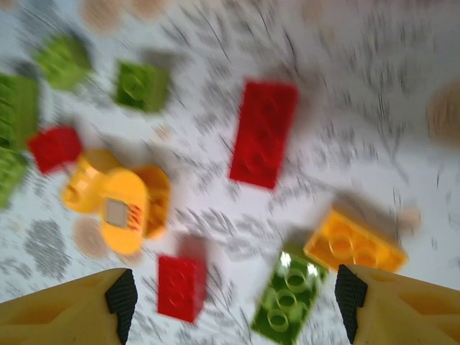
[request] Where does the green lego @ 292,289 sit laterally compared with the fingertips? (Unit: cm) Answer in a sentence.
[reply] It comes to 3.8 cm right.
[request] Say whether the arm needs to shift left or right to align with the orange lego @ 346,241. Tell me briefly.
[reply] Easy: right.
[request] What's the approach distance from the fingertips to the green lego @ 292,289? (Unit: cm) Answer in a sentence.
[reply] I'd say 6.1 cm.
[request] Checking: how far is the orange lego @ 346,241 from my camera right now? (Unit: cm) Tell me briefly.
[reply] About 16.4 cm from the camera.
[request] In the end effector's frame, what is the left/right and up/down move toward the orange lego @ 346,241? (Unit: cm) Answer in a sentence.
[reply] It's 6.6 cm right and 3.5 cm down in the gripper's frame.
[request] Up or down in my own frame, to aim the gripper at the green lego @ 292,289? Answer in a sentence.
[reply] In the gripper's frame, the vertical direction toward the green lego @ 292,289 is down.
